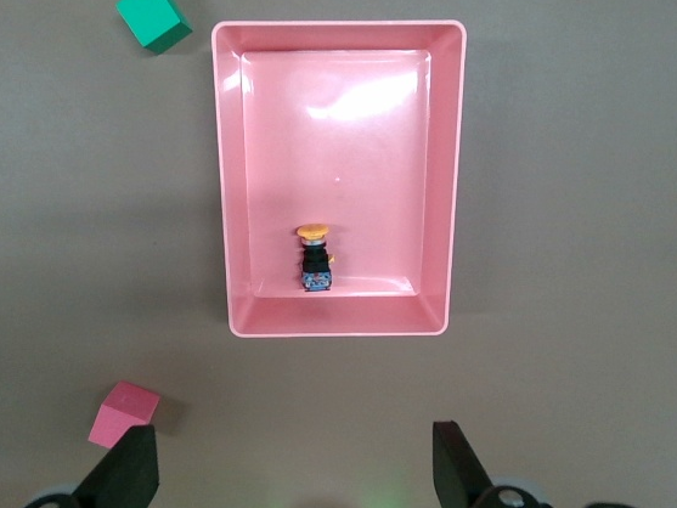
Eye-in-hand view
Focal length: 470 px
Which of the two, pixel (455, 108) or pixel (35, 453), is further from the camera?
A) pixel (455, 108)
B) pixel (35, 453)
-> B)
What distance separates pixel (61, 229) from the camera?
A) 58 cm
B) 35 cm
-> A)
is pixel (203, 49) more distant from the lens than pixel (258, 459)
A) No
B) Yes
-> A)
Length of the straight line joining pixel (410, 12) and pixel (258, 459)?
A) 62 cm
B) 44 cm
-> A)
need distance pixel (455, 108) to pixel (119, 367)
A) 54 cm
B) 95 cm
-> A)
